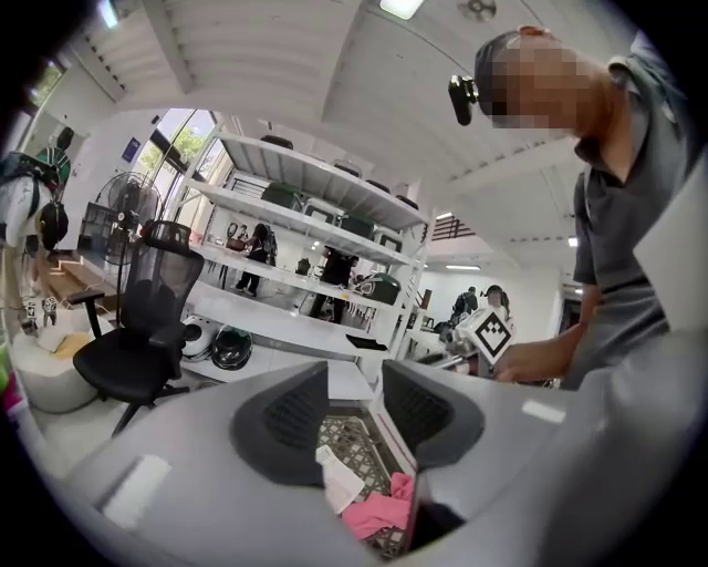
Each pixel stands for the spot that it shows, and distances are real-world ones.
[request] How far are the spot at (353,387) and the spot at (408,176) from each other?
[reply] ~260.5 cm
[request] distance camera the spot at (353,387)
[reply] Roughly 145.1 cm from the viewpoint.
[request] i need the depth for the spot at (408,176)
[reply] The spot at (408,176) sits about 197.1 cm away.
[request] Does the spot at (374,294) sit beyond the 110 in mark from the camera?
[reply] no
